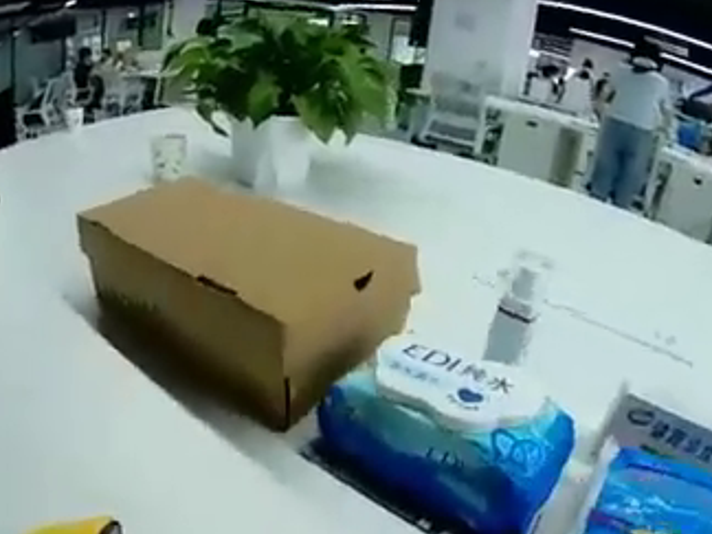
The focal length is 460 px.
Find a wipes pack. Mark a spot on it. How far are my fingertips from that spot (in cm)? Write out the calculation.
Where the fingertips would meet: pixel (409, 506), depth ≈ 12.8 cm
Wipes pack: pixel (458, 438), depth ≈ 23.9 cm
Ahead = object depth − fingertip depth = 23.9 − 12.8 = 11.1 cm
Right of the fingertips ≈ 3.5 cm
Down from the fingertips ≈ 0.9 cm
Distance = √(ahead² + right² + down²) = √(11.1² + 3.5² + 0.9²) = 11.7 cm
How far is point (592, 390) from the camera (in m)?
0.38
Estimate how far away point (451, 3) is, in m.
4.48
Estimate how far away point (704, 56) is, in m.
4.26
